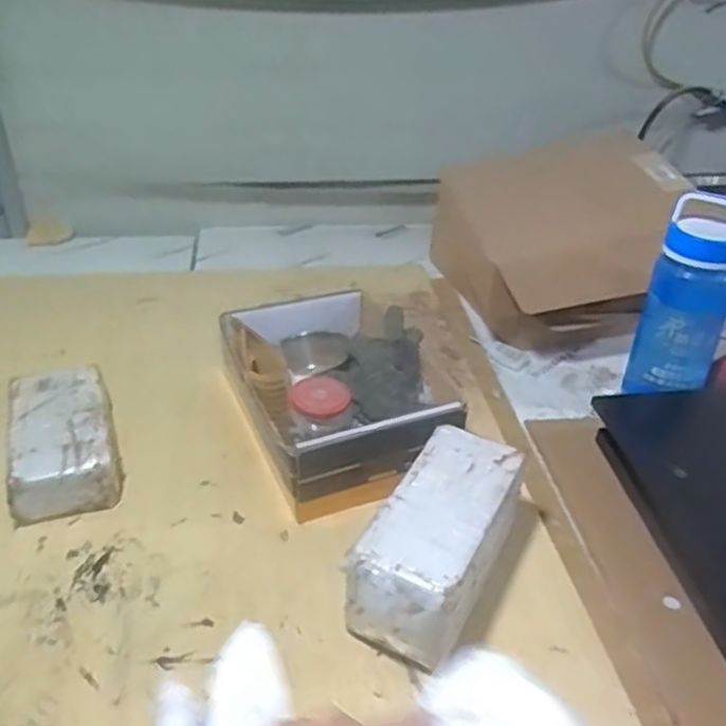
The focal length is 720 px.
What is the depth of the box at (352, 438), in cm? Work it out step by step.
Opposite edges: (283, 302), (380, 499)
True size ≈ 26.8 cm
Apparent size = sqrt((380 - 283)^2 + (499 - 302)^2) = 220 px
Depth = focal length * true size / apparent size = 720 * 26.8 / 220 = 87.7 cm
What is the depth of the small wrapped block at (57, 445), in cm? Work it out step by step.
Opposite edges: (63, 369), (63, 516)
True size ≈ 16.8 cm
Apparent size = 516 - 369 = 147 px
Depth = focal length * true size / apparent size = 720 * 16.8 / 147 = 82.3 cm
